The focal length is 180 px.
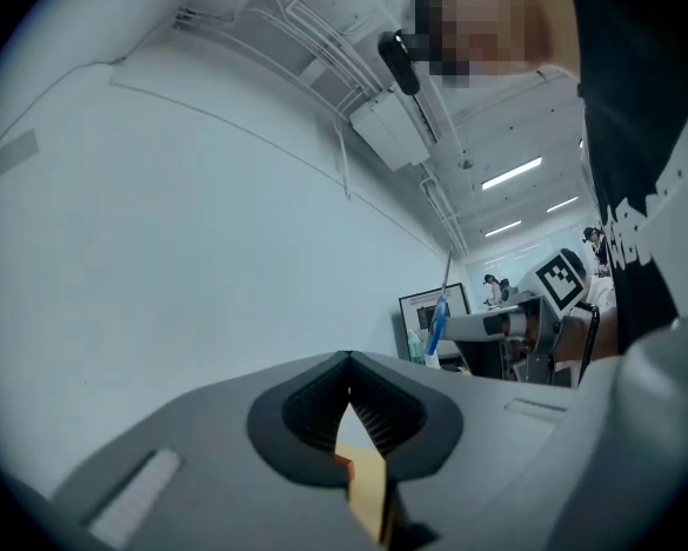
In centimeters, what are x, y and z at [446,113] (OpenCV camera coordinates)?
(110.1, -172.6, 131.3)

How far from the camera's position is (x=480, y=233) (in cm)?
481.9

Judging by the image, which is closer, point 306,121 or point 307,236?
point 307,236

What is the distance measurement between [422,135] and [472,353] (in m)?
2.296

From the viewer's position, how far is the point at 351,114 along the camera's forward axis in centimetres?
144.7

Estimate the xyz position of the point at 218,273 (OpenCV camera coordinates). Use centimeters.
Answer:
(-41.9, -0.1, 52.4)

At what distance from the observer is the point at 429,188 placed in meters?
2.341

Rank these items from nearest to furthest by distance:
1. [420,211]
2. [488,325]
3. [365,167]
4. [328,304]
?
[488,325] → [328,304] → [365,167] → [420,211]

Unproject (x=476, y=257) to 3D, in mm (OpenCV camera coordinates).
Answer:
(4521, -572, 5193)

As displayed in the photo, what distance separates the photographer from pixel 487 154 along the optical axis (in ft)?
7.725

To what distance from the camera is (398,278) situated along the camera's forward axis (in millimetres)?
1532

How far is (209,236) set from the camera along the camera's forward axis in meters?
0.527

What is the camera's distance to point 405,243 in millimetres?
1987

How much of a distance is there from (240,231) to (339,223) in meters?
0.639

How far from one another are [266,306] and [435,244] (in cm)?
382.5

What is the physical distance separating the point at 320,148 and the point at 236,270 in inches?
47.33

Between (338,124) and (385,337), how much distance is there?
77.02 inches

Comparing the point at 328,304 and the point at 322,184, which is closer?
the point at 328,304

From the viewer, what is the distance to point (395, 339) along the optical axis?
120.9 centimetres

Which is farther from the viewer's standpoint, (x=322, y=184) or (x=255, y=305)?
(x=322, y=184)

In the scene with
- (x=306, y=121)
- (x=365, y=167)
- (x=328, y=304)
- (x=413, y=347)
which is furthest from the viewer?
(x=365, y=167)

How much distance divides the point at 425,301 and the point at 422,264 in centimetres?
135.3

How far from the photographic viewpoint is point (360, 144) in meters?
1.889
